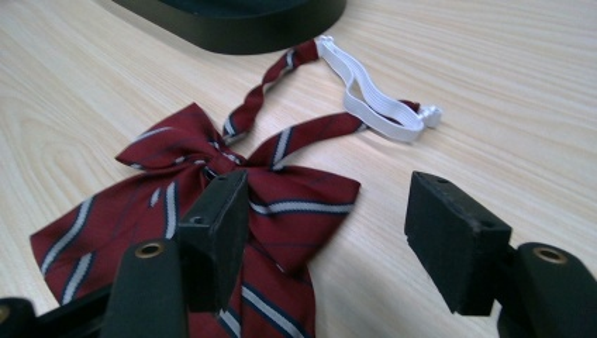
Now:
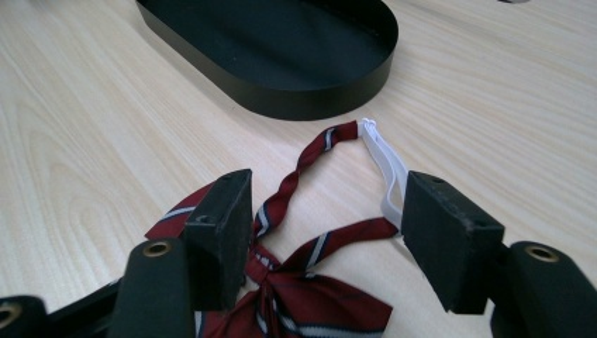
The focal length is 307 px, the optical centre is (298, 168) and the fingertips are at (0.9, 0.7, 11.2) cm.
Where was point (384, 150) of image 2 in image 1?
[342, 57]
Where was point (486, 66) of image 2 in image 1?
out of view
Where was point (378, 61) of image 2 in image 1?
out of view
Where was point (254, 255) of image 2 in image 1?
[221, 154]
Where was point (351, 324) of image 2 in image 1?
[319, 200]
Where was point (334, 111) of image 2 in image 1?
[294, 39]
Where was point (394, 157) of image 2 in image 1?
[352, 60]
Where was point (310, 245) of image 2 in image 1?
[274, 140]
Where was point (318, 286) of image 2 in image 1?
[288, 176]
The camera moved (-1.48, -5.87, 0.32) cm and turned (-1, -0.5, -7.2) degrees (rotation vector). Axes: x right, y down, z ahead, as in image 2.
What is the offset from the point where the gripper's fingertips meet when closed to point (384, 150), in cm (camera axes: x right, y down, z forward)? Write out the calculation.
Same point in image 1: (342, 57)
Lens distortion: small
Without the rotation = (342, 57) rotated by (1, 0.5, 7.2) degrees = (359, 57)
Disparity in y = 57 - 150 = -93 px
Pixels from centre = 57 - 168 = -111 px
Depth = (focal length * move down - pixels from centre * move ahead) / disparity = (307 * (-5.87) - (-111) * 0.32) / (-93) = (-1802.09 - (-35.52)) / (-93) = -1766.57 / (-93) = 19.0 cm
Right of the camera = (x - centre x) * depth / focal length = (384 - 298) * 19.0 / 307 = 5.3 cm
Down from the camera = (y - centre y) * depth / focal length = (150 - 168) * 19.0 / 307 = -1.1 cm
From the fingertips = (right, down, depth) - fingertips = (5.3, -1.1, 19.0) - (0.9, 0.7, 11.2) = (4.4, -1.8, 7.8) cm
Between the fingers? no
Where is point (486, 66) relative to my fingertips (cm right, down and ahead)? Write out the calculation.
Same point in image 1: out of view, so can't triangulate
Depth by eye: about 25.9 cm
Right of the camera: about 16.1 cm
Down from the camera: about -8.7 cm
From the fingertips = (right, down, depth) - fingertips = (16.1, -8.7, 25.9) - (0.9, 0.7, 11.2) = (15.2, -9.4, 14.7) cm
Between the fingers? no
